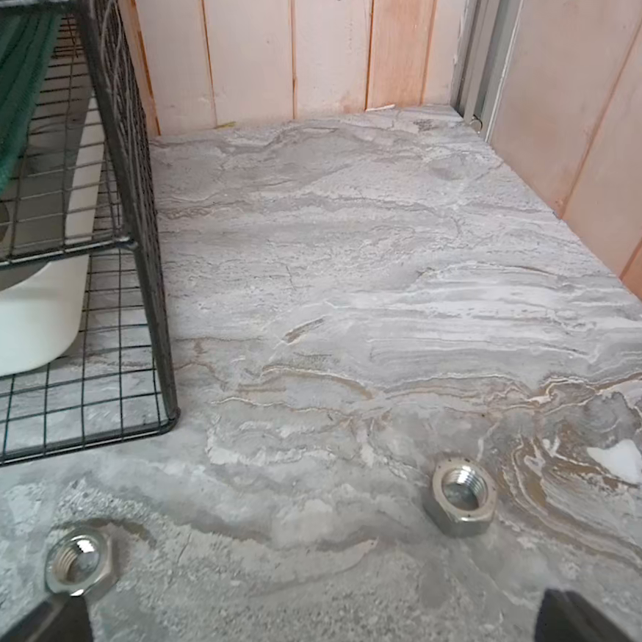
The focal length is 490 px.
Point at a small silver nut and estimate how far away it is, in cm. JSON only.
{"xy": [460, 502], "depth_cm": 18.9}
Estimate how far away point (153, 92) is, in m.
0.427
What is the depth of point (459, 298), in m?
0.276
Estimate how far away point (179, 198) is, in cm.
34.2
